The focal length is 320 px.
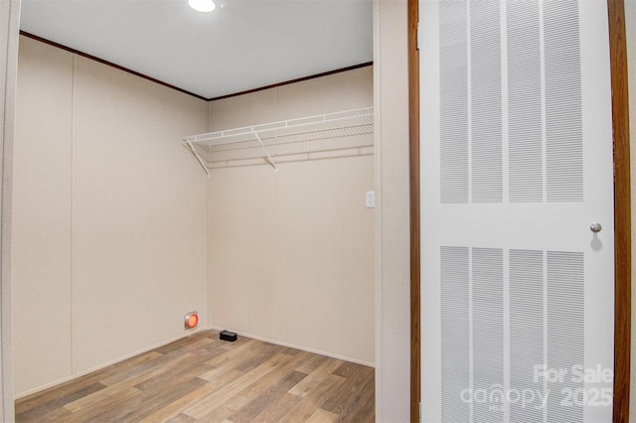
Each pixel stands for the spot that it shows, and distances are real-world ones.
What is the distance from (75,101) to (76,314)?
5.11ft

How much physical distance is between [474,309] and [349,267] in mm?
1361

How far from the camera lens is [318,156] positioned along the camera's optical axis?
2797 millimetres

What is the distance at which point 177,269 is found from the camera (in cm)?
310

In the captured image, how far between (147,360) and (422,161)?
8.67ft

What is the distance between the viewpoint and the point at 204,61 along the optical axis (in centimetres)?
254

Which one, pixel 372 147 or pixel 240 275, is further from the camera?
pixel 240 275

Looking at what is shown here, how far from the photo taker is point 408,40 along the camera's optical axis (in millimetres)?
1482

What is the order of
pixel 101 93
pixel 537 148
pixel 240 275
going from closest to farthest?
pixel 537 148 → pixel 101 93 → pixel 240 275

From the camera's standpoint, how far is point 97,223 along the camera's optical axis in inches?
98.8

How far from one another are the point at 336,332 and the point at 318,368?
1.06ft

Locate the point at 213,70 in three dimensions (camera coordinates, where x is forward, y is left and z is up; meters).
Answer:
(2.73, 0.88, 1.18)

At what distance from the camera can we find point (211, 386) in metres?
2.26

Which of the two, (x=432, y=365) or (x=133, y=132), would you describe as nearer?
(x=432, y=365)

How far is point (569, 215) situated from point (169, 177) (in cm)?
300

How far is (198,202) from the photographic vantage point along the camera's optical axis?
3.33 metres

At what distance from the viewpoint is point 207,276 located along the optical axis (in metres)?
3.41

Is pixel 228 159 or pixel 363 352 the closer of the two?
pixel 363 352

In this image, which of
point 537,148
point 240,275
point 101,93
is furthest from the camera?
point 240,275

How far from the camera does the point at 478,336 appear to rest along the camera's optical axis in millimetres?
1340

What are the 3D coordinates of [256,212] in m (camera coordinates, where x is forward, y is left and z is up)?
(3.12, 0.59, -0.01)

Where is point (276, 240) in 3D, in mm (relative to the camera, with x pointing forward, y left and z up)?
(2998, 381, -271)

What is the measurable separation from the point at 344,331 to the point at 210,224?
1764 millimetres
